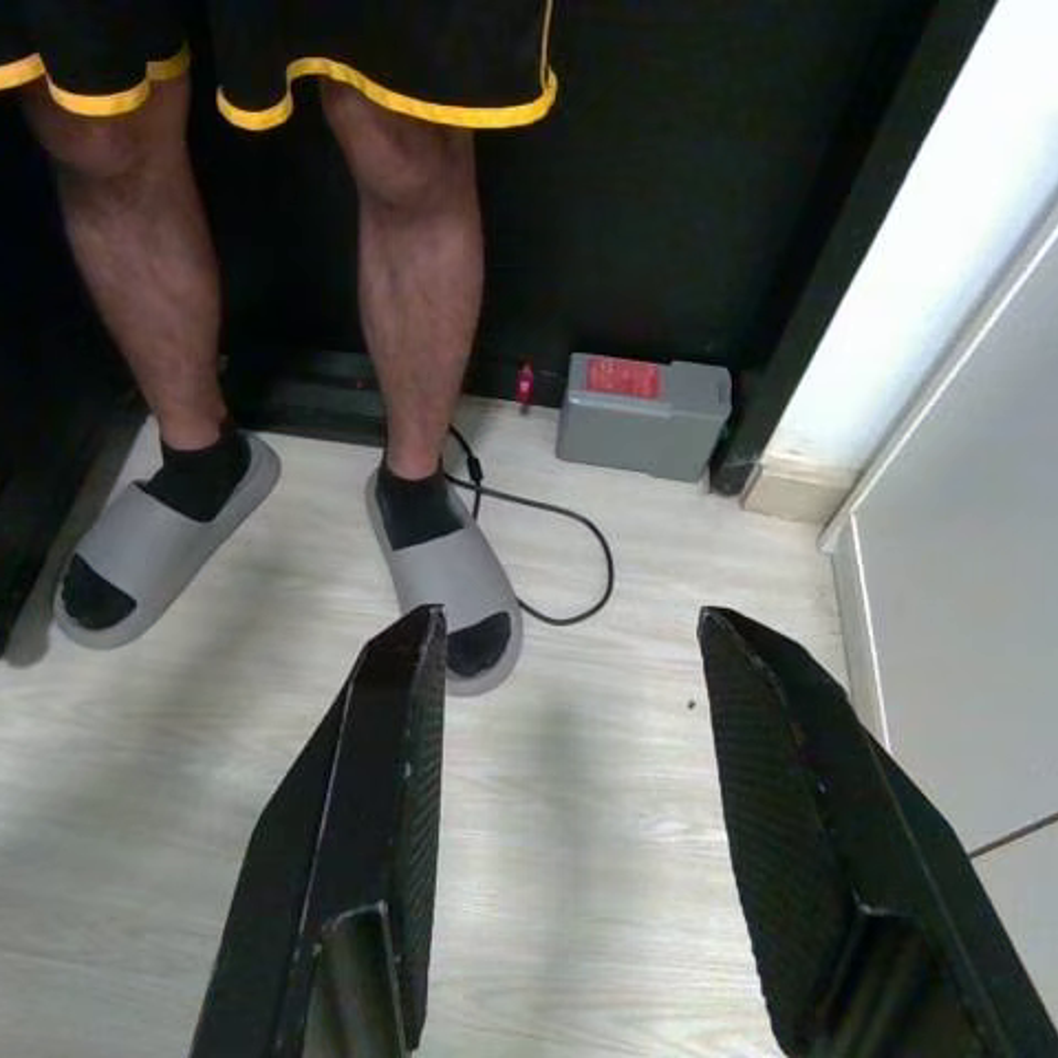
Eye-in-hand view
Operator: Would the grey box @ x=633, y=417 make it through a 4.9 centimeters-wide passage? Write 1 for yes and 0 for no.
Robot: 0
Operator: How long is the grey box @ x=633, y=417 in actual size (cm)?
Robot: Approximately 16.8 centimeters.
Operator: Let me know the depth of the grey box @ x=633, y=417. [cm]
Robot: 94.7 centimeters, roughly.
